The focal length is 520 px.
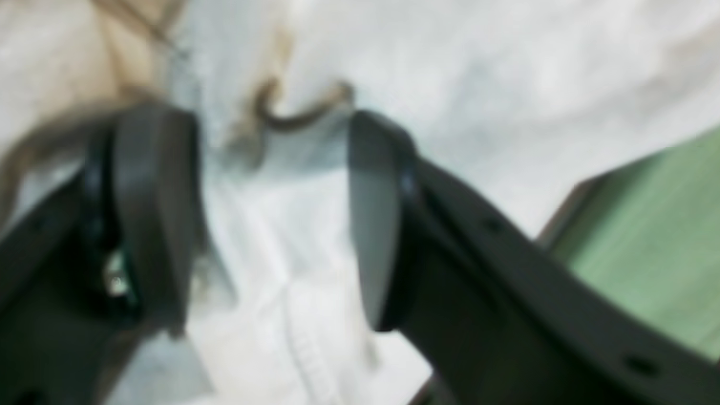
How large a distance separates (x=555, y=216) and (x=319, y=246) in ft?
0.329

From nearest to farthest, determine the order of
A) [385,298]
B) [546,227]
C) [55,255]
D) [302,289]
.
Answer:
[55,255] → [385,298] → [302,289] → [546,227]

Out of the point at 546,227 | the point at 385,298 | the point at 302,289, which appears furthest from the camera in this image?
the point at 546,227

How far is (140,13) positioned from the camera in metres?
0.095

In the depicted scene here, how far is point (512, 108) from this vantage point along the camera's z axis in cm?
13.3

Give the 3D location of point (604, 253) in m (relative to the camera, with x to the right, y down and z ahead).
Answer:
(0.089, 0.019, 0.213)

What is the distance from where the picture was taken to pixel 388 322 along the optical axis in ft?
0.326

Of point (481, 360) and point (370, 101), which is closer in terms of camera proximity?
point (481, 360)

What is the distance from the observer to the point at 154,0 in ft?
0.311

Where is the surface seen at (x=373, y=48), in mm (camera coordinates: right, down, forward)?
(3, -34, 115)

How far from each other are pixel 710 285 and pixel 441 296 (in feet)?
0.788

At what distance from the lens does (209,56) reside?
101mm

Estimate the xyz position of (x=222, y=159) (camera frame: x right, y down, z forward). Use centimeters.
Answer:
(-3.0, -0.9, 11.0)

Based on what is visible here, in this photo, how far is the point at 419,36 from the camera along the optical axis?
4.66 inches

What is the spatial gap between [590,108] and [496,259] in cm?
8.5

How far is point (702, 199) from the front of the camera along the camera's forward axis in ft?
0.756

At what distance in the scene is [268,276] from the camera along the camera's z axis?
0.126 meters

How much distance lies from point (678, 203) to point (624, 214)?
0.030m

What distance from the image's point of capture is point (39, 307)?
0.068 metres

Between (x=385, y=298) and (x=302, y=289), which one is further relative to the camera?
(x=302, y=289)

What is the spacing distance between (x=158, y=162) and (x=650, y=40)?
0.426ft

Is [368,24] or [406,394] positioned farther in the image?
[406,394]
